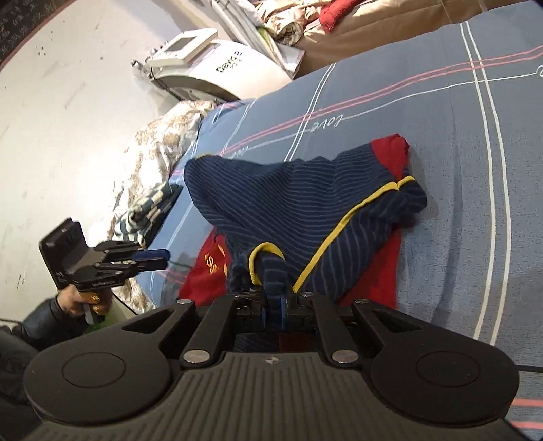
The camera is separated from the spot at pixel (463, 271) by 13.7 centimetres.
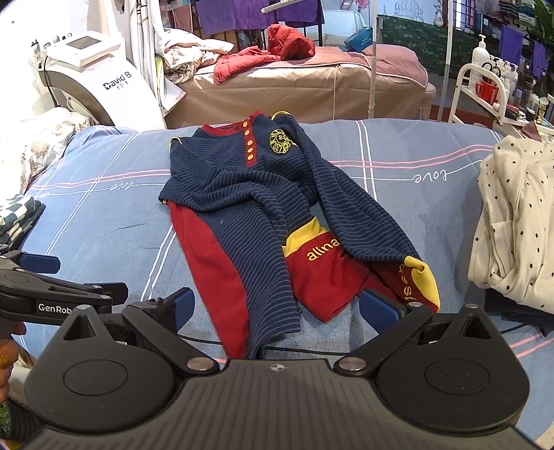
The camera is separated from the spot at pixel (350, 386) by 4.8 centimetres.
